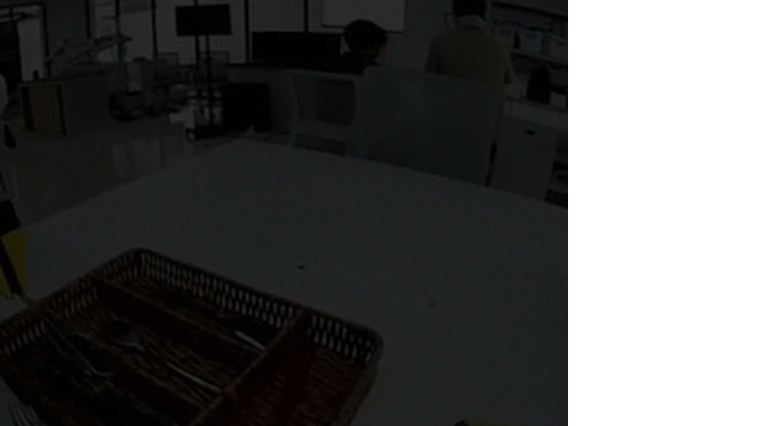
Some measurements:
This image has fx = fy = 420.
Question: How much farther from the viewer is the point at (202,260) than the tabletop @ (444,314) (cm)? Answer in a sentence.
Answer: From the camera, the point at (202,260) is more distant than the tabletop @ (444,314) by 9.3 cm.

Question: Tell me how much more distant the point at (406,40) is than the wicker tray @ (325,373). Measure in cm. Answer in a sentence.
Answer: Seen from the camera, the point at (406,40) lies further off than the wicker tray @ (325,373) by about 446.8 cm.

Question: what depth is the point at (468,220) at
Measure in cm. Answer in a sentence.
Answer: The distance between the lens and the point at (468,220) is 80.7 cm.

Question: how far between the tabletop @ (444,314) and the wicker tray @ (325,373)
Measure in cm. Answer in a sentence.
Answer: The direct distance between the tabletop @ (444,314) and the wicker tray @ (325,373) works out to 21.3 cm.

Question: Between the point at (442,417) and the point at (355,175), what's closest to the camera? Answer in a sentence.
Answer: Looking at the point at (442,417) and the point at (355,175), what sits nearer the lens is the point at (442,417).

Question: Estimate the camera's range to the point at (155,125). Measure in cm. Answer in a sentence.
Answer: Along the camera's viewing axis, the point at (155,125) is 513.1 cm out.

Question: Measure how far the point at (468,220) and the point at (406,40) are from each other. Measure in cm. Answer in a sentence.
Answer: From the point at (468,220) to the point at (406,40) it is 479.1 cm.

